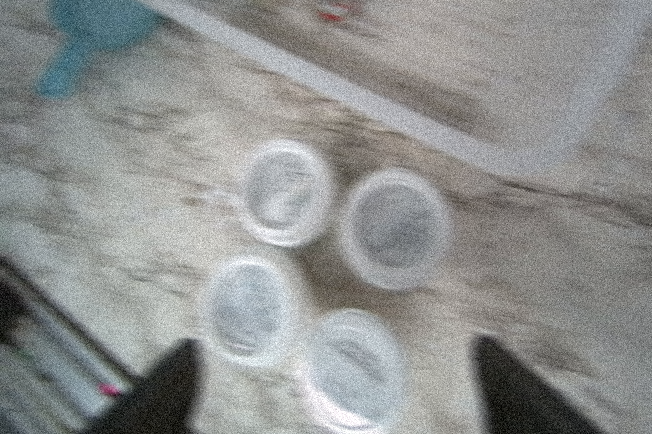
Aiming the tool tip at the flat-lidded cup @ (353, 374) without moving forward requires 1 cm to the right and 9 cm down.
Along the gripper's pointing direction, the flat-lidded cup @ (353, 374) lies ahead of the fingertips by 6 cm.
